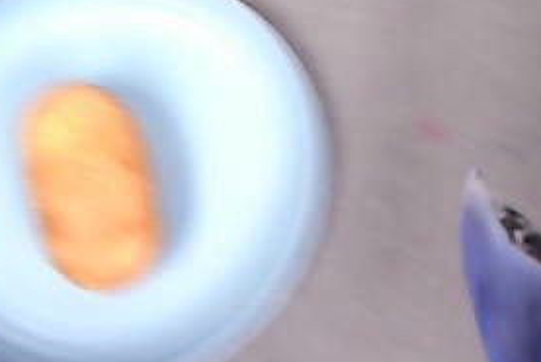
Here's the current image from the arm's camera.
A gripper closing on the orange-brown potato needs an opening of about 49 millimetres.
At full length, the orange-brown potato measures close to 86 millimetres.
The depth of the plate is 425 millimetres.
